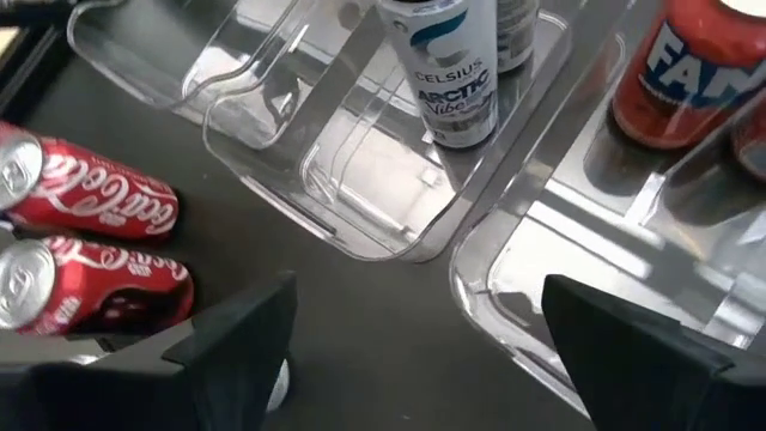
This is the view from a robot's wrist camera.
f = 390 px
- For someone opposite the camera, to bring the white-labelled can at (509, 48) closer to the red soda can at (80, 287), should I say move it to your right or left?
- right
- Rotating the picture 90 degrees counterclockwise, which would sit farther right, the white-labelled can at (509, 48) or the red soda can at (80, 287)?
- the red soda can
- With the camera looking straight north, which compass direction, west or east, leads from the red soda can at (80, 287) toward the white-labelled can at (509, 48)?
- east
- If the photo is rotated 90 degrees clockwise, which ends up farther left: the white-labelled can at (509, 48) or the red soda can at (80, 287)?
- the red soda can
